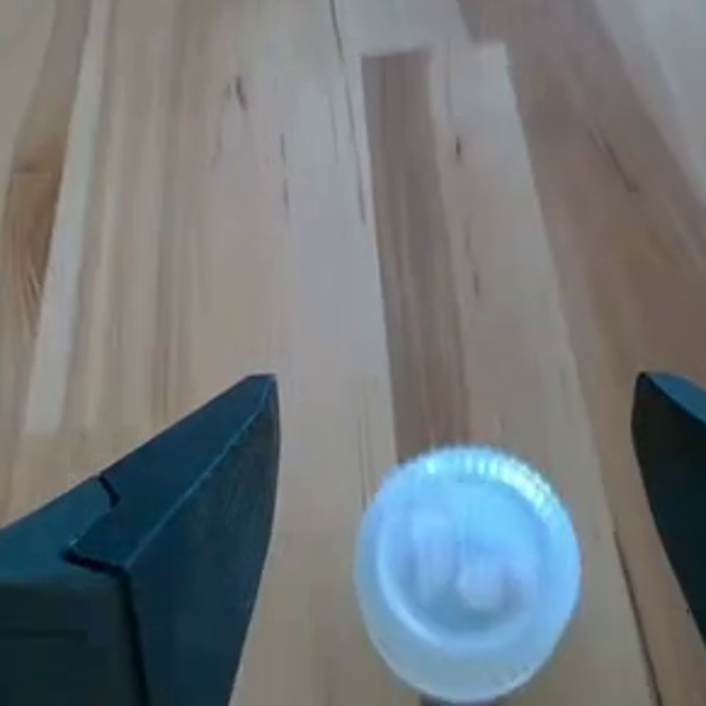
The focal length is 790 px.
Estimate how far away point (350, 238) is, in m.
0.207
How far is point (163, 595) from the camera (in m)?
0.064
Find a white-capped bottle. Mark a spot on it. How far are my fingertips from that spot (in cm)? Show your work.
Where the fingertips would meet: at (469, 405), depth ≈ 10.9 cm
White-capped bottle: at (469, 571), depth ≈ 10.6 cm
Ahead = object depth - fingertip depth = 10.6 - 10.9 = -0.3 cm
Right of the fingertips ≈ 0.0 cm
Down from the fingertips ≈ 2.2 cm
Distance = √(ahead² + right² + down²) = √((-0.3)² + 0.0² + 2.2²) = 2.2 cm
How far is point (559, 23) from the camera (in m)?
0.246
